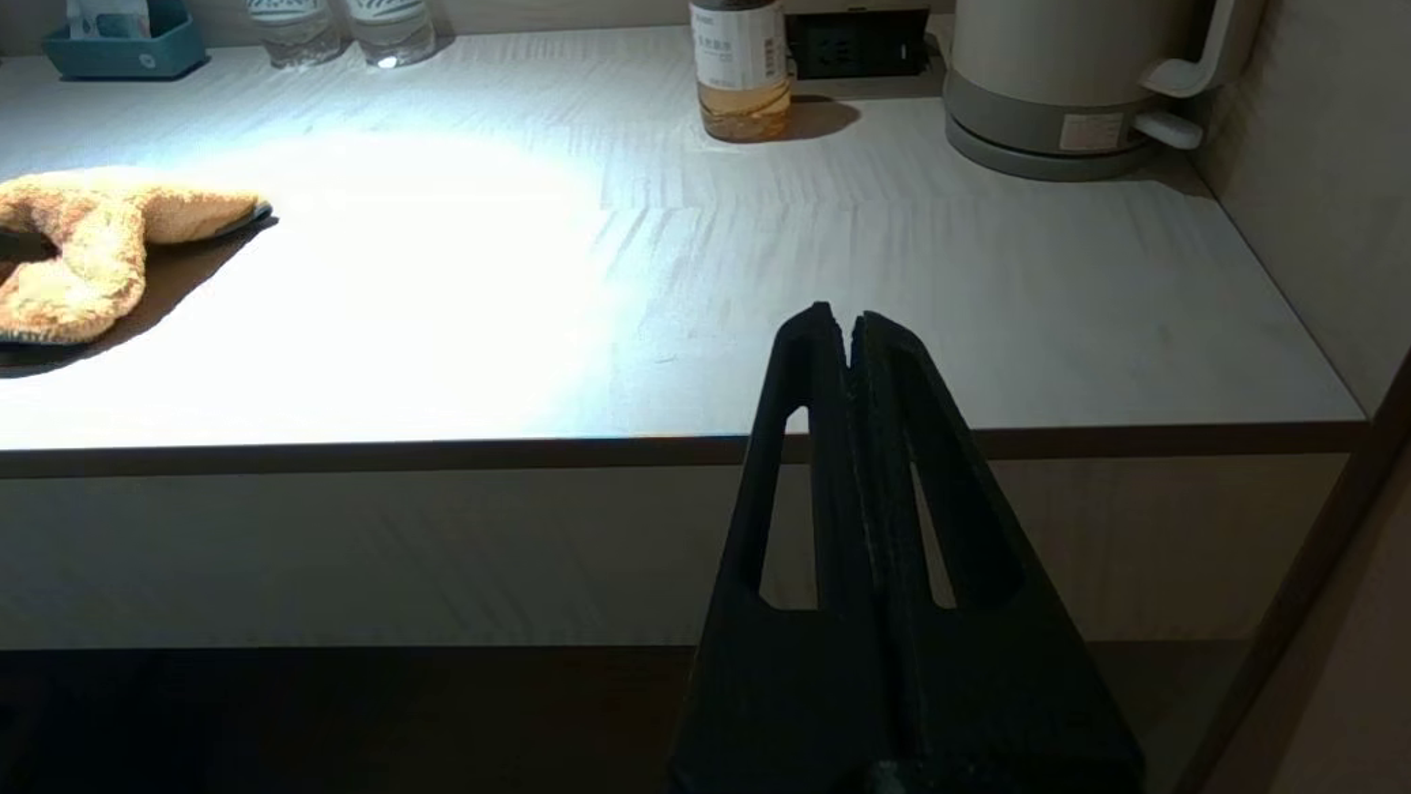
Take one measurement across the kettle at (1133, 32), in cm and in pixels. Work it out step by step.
Actual size ≈ 16.8 cm
Endpoints: (955, 32), (1255, 32)
Apparent size = 1255 - 955 = 300 px
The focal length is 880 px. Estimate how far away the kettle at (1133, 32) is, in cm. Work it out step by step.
Distance = focal length * actual size / apparent size = 880 * 16.8 / 300 = 49.3 cm
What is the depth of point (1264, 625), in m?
0.499
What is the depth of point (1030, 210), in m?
0.520
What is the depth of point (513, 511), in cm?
42.2
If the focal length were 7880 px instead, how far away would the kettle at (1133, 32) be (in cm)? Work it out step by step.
Distance = focal length * actual size / apparent size = 7880 * 16.8 / 300 = 441.3 cm
